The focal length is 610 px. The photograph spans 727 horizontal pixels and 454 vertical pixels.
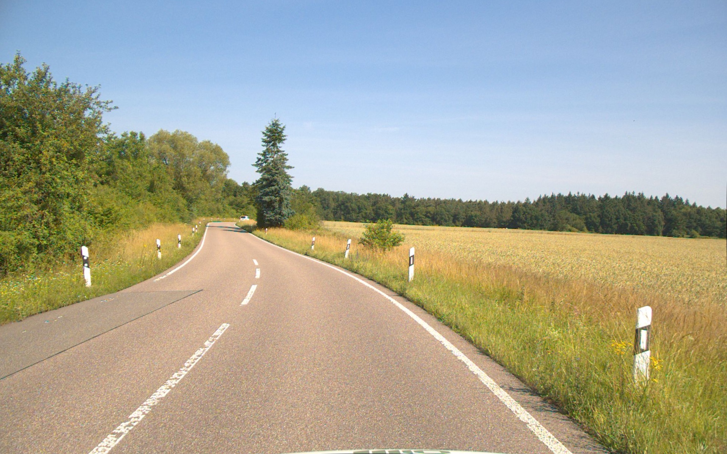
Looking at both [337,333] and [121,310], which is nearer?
[337,333]

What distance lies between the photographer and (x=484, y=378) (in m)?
6.23

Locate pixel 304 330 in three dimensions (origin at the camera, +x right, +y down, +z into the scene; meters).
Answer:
(-0.95, 1.51, 8.97)

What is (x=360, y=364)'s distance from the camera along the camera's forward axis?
6.89 metres

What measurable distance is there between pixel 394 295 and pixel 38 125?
41.0 feet

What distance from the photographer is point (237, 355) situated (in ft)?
24.2

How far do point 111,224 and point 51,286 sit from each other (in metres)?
24.7

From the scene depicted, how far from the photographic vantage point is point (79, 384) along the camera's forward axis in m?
6.06

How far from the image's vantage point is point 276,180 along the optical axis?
254ft

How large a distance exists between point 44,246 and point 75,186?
11.0ft

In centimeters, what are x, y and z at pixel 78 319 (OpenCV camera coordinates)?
(-496, 156, 1042)

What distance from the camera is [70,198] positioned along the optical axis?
1999cm

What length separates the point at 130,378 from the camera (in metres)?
6.28

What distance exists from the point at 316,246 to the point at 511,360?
98.6 ft

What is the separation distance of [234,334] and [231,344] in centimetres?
79

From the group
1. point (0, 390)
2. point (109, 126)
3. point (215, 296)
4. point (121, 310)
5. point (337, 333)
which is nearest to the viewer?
point (0, 390)

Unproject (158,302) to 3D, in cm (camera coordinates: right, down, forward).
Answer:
(-432, 154, 1250)

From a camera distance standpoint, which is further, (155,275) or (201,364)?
(155,275)

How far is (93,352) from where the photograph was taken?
7453mm

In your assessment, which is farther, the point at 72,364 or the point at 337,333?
the point at 337,333

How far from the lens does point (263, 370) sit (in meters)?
6.64

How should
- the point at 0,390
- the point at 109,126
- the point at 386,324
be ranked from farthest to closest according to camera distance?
1. the point at 109,126
2. the point at 386,324
3. the point at 0,390

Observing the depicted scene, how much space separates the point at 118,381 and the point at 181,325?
3.39 m
